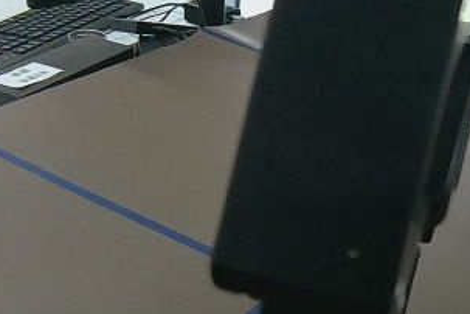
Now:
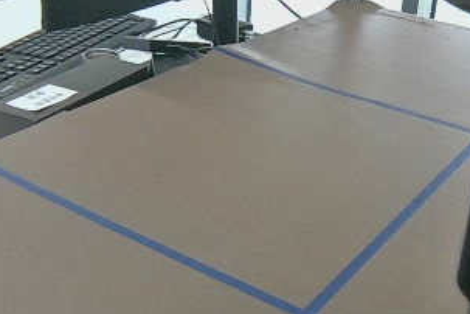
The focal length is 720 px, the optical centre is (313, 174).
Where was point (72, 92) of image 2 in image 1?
[56, 70]
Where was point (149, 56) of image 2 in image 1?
[136, 38]
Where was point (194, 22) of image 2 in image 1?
[182, 6]
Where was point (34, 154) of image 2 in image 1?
[17, 128]
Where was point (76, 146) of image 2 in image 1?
[60, 121]
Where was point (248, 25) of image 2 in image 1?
[236, 10]
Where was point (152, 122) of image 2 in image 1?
[136, 99]
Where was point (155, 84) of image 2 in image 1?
[140, 63]
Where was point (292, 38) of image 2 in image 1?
hidden
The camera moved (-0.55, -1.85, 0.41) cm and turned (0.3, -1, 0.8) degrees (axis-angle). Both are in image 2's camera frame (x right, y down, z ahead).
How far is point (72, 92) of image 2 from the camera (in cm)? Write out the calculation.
Same point in image 1: (56, 70)
Lens distortion: small
Without the rotation = (56, 70) rotated by (-0.3, 1, -0.8) degrees = (69, 78)
Disparity in y = 78 − 92 = -14 px
Pixels from centre = 78 − 174 = -96 px
Depth = (focal length × move down − pixels from centre × move ahead) / disparity = (720 × (-1.85) − (-96) × 0.41) / (-14) = (-1332 − (-39.36)) / (-14) = -1292.64 / (-14) = 92.3 cm
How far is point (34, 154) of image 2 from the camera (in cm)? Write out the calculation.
Same point in image 1: (17, 128)
Lens distortion: small
Without the rotation = (17, 128) rotated by (-0.3, 1, -0.8) degrees = (31, 136)
Disparity in y = 136 − 154 = -18 px
Pixels from centre = 136 − 174 = -38 px
Depth = (focal length × move down − pixels from centre × move ahead) / disparity = (720 × (-1.85) − (-38) × 0.41) / (-18) = (-1332 − (-15.58)) / (-18) = -1316.42 / (-18) = 73.1 cm
